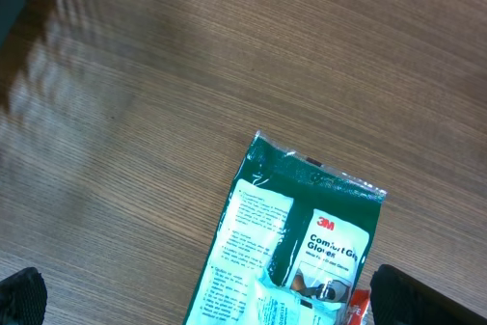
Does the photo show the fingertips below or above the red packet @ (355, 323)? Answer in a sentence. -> The fingertips appear above the red packet @ (355, 323) in the photo.
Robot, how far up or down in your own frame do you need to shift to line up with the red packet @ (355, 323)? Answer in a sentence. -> Go 14.3 centimeters down.
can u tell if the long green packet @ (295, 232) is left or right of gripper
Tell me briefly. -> Right, I think.
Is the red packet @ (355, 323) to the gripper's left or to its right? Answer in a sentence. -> Pretty sure it's right.
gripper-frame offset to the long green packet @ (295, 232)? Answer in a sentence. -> You'd move 7.4 centimeters right, 9.0 centimeters down and 14.7 centimeters forward.
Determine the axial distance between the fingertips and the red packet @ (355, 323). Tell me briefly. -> About 9.9 centimeters.
